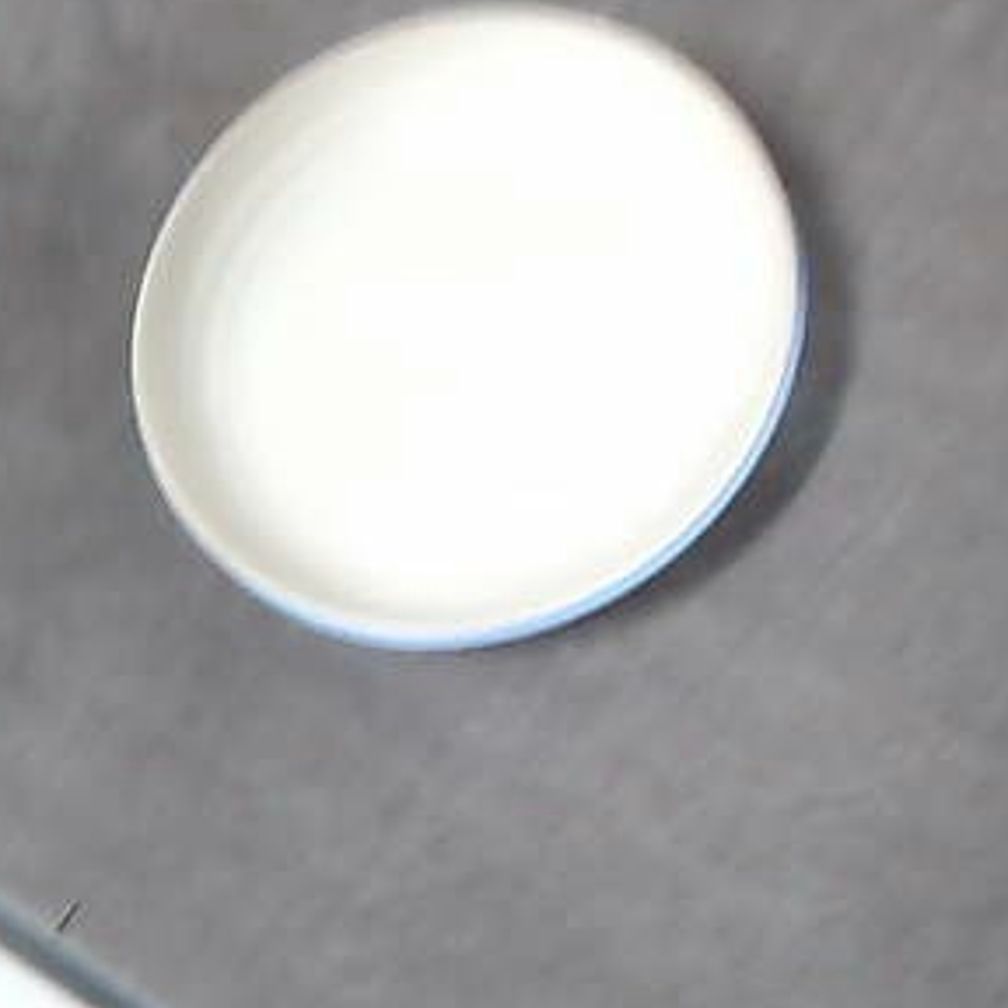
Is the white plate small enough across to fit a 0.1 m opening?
No.
